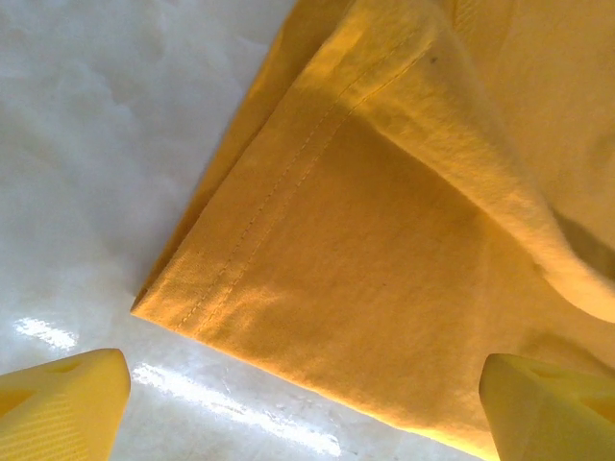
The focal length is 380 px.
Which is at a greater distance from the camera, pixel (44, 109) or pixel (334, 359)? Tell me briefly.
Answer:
Probably pixel (334, 359).
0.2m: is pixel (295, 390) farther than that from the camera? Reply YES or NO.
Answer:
NO
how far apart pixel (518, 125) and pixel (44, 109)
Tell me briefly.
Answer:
approx 0.166m
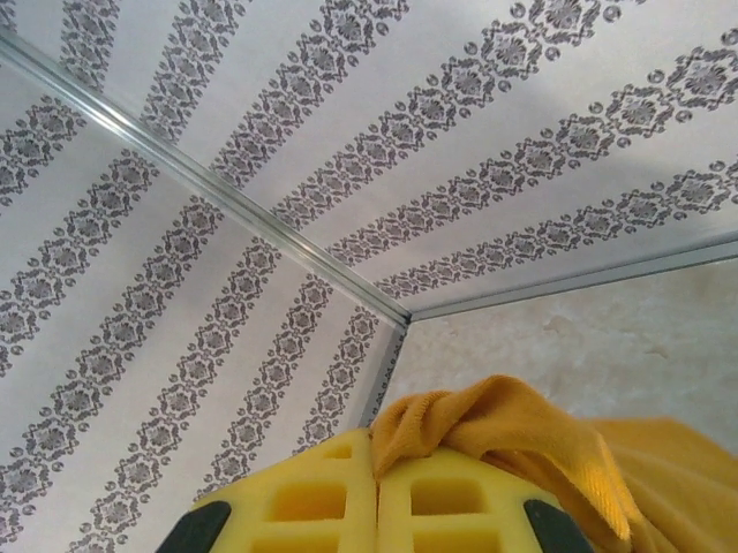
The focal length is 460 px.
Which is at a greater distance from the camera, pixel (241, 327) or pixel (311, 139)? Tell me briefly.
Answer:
Probably pixel (241, 327).
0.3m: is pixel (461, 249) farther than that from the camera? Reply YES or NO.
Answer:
YES
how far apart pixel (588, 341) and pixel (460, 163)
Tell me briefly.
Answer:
approx 0.295m
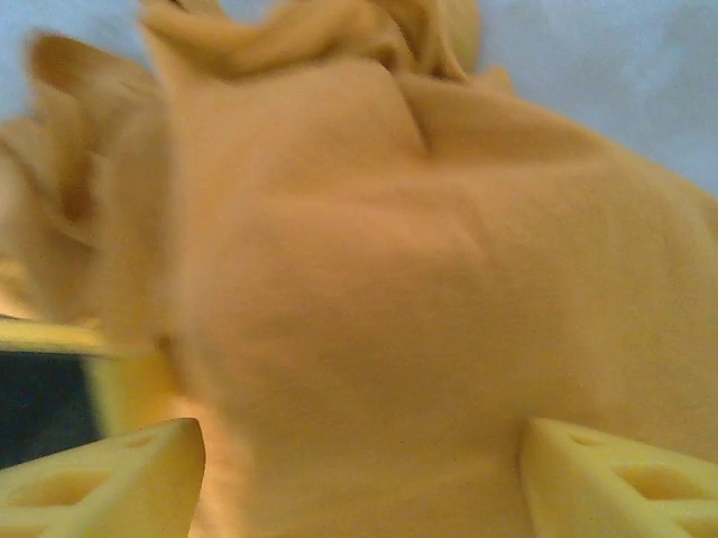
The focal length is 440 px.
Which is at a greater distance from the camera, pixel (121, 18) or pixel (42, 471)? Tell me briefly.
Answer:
Probably pixel (121, 18).
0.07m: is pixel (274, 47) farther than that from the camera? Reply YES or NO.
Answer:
YES
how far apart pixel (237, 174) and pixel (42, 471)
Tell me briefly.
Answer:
approx 0.071m
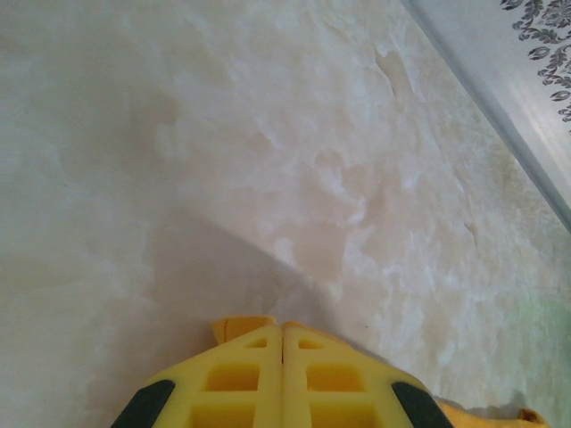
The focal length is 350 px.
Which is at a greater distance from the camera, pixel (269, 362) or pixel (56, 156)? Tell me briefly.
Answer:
Probably pixel (56, 156).
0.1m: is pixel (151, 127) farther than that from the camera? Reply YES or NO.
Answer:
YES
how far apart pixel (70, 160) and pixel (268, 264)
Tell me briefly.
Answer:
approx 0.097m
